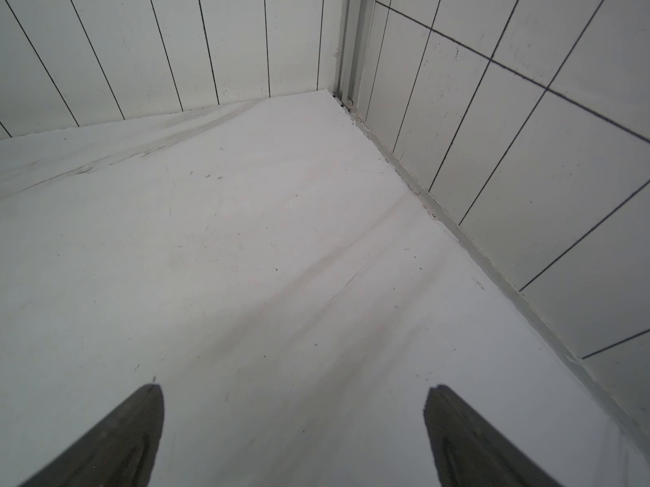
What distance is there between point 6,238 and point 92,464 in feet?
0.859

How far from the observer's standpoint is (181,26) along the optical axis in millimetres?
312

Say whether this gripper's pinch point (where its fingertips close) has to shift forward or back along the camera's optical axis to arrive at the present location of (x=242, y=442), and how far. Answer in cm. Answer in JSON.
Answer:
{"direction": "forward", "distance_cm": 4.4}

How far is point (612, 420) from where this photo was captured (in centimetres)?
17.0

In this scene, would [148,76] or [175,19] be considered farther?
[148,76]

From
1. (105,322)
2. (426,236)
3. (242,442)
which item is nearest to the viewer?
(242,442)

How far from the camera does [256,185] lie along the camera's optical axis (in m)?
0.266

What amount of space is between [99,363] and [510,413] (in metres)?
0.241

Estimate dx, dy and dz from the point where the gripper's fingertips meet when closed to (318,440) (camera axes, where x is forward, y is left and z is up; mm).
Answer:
(49, -6, -46)

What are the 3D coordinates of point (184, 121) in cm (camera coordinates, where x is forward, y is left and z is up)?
(33.3, 18.3, 14.7)

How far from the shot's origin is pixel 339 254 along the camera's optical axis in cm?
22.2

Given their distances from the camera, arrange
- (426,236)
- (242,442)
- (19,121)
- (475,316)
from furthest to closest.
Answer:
(19,121), (426,236), (475,316), (242,442)

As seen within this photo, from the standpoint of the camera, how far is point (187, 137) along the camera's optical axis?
1.019ft

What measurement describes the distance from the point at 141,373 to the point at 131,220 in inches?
5.21

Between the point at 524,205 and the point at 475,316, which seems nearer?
the point at 475,316

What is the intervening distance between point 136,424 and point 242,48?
0.407m

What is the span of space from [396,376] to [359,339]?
0.094 feet

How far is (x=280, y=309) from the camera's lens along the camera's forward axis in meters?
0.187

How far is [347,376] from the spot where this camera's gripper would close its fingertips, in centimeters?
7.7

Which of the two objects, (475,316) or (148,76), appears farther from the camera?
(148,76)

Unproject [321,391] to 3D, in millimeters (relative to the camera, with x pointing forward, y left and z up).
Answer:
(158, 3, -80)

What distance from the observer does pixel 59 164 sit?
0.262 m

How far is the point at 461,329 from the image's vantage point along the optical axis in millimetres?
194

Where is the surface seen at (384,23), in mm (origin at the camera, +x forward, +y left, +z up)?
(352, -72, 258)

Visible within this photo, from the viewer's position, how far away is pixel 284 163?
0.293m

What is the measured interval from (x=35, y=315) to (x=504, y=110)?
0.389m

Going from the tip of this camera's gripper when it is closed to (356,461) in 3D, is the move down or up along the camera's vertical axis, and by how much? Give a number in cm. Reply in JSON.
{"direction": "down", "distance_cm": 5.2}
